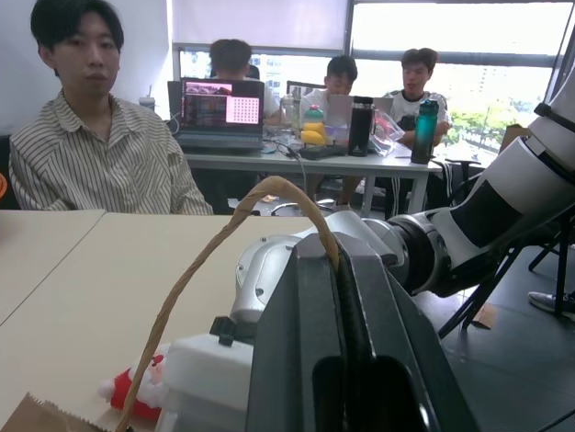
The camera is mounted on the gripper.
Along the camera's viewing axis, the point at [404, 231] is 31.1 centimeters out.
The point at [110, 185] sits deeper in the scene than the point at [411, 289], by 60.7 centimeters.
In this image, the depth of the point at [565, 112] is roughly 25.7 centimeters.
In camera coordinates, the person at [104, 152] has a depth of 90.9 centimeters.
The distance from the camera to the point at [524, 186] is 28.0 centimeters.
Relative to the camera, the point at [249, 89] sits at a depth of 135.9 centimeters.
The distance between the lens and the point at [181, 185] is 106.3 centimeters.
